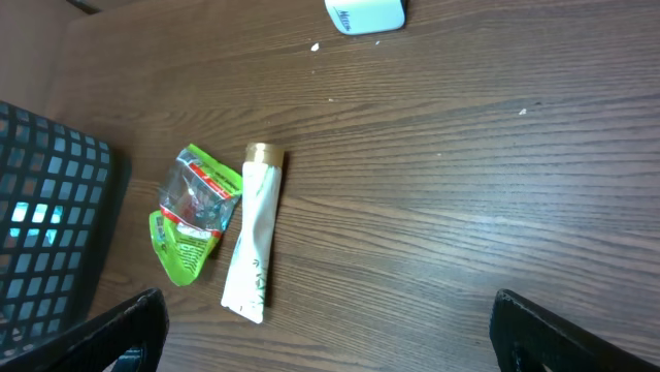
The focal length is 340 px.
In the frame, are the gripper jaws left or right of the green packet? Right
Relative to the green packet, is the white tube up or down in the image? Down
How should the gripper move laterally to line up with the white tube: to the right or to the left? Left
